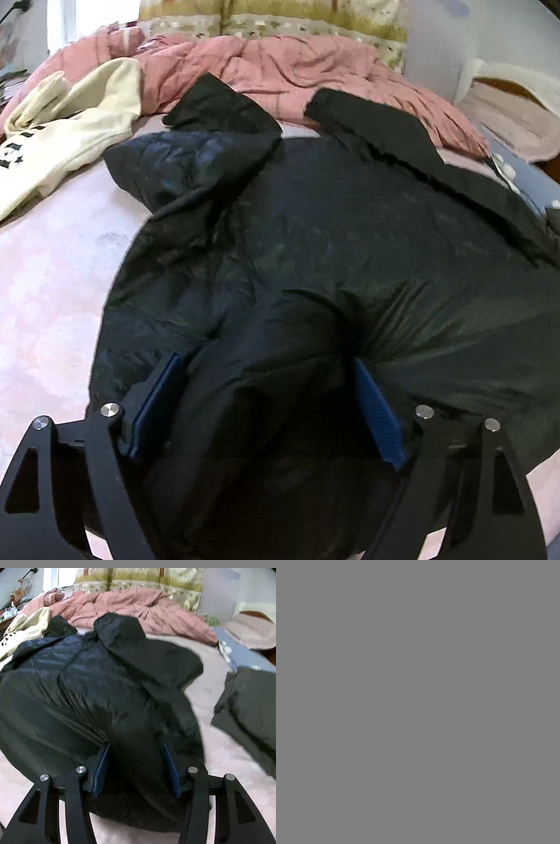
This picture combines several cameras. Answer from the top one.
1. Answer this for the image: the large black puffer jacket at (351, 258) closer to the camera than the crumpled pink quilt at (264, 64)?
Yep
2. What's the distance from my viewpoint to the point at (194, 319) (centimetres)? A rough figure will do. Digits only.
13
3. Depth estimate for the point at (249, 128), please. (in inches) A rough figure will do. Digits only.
13
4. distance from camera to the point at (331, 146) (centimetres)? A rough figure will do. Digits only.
32
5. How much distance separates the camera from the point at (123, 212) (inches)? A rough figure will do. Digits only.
9
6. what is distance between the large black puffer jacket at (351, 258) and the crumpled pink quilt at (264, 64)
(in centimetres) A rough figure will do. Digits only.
60
